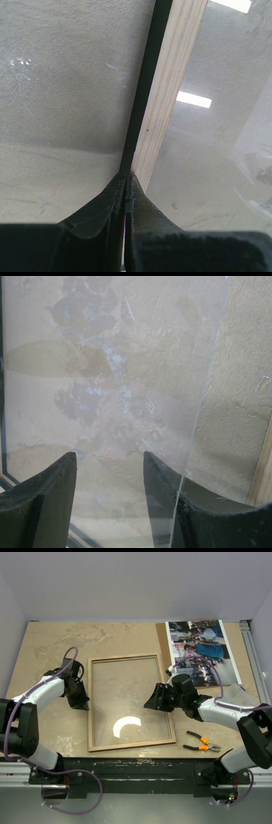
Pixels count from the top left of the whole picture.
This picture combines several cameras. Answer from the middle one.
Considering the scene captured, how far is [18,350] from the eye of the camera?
27.3 centimetres

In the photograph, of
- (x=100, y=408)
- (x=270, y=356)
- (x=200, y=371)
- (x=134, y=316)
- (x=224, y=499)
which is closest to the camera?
(x=224, y=499)

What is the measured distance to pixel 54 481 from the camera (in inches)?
3.58

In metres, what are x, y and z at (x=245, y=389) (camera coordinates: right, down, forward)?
(0.060, -0.012, 0.144)

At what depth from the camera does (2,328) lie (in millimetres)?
287

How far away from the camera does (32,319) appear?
0.248 meters

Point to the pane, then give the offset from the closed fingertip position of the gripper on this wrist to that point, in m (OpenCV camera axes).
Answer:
[94,378], offset (-0.020, -0.057, 0.063)

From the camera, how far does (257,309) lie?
0.135 meters

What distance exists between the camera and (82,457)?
23.5 centimetres

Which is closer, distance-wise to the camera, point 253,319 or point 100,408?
point 253,319

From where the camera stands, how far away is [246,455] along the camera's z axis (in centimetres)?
14.9

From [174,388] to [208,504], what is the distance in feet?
0.348

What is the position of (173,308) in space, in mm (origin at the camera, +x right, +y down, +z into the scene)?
(24, -66, 161)

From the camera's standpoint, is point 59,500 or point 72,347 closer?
point 59,500

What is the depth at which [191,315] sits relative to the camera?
15.5 cm

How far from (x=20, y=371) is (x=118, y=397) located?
0.148m

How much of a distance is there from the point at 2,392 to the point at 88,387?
0.164 meters

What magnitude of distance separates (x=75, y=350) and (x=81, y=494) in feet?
0.467
